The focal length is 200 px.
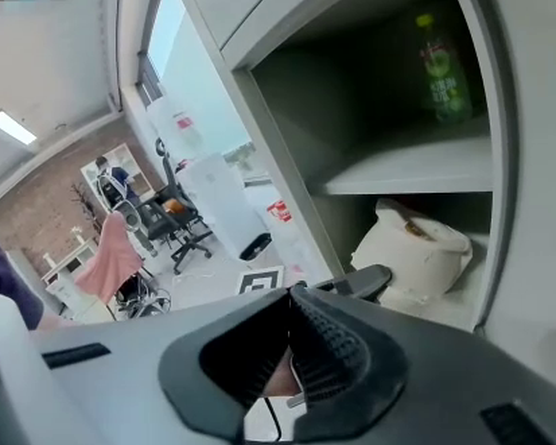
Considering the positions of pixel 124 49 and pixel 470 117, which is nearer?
pixel 470 117

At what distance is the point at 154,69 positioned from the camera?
1.982 meters

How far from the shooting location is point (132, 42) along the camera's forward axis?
1.588 metres

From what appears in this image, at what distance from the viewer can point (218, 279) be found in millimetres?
1594

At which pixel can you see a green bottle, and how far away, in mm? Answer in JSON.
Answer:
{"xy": [440, 69], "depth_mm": 202}

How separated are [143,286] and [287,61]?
2.295m

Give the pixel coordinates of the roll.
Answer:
[416, 244]

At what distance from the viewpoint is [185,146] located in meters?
1.176

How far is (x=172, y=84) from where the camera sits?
6.051 feet

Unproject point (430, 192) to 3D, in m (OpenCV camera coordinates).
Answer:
(0.173, -0.029, 0.195)

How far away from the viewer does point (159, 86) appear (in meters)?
2.096

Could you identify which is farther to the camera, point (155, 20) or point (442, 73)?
point (155, 20)

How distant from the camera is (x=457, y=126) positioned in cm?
23.5

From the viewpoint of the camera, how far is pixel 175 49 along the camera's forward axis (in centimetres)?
138.9

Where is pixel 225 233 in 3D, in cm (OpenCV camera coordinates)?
(-35.2, 8.1, 136.2)

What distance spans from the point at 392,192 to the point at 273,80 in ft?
0.813

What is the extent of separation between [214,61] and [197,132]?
3.726 ft

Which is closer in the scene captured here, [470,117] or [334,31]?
[470,117]

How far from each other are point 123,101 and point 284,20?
434.9 centimetres
